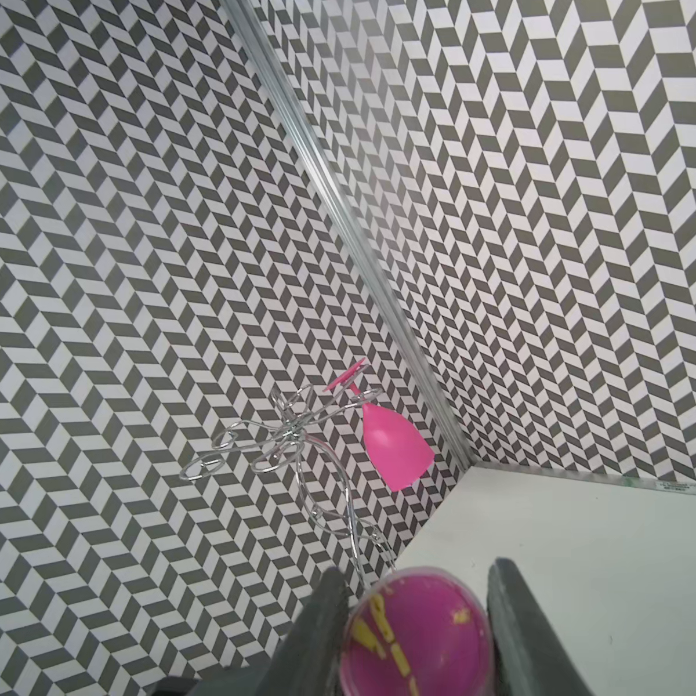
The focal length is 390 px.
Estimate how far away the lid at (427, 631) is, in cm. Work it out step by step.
Physical span ≈ 3.1 cm
Endpoints: (344, 631), (490, 631)
Apparent span = 490 - 344 = 146 px
Distance = focal length × physical span / apparent span = 390 × 3.1 / 146 = 8.3 cm
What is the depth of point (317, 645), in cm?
7.0
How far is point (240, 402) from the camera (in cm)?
61.9
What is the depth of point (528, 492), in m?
0.680
